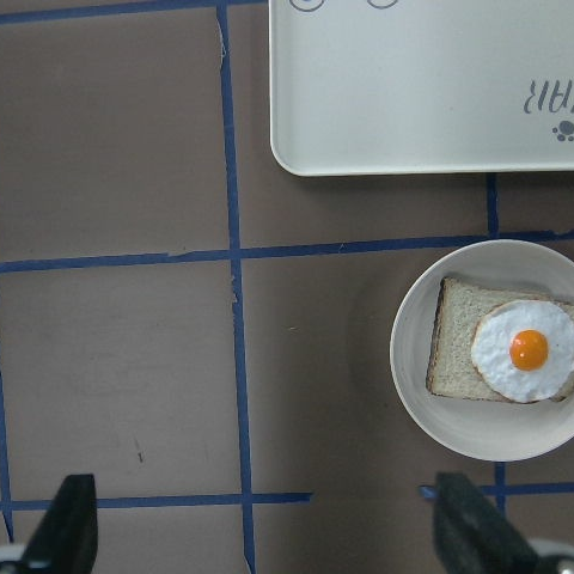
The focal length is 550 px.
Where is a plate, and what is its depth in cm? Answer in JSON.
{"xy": [481, 429], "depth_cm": 51.5}
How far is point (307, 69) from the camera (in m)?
0.515
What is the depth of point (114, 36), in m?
0.526
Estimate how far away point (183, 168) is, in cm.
52.8
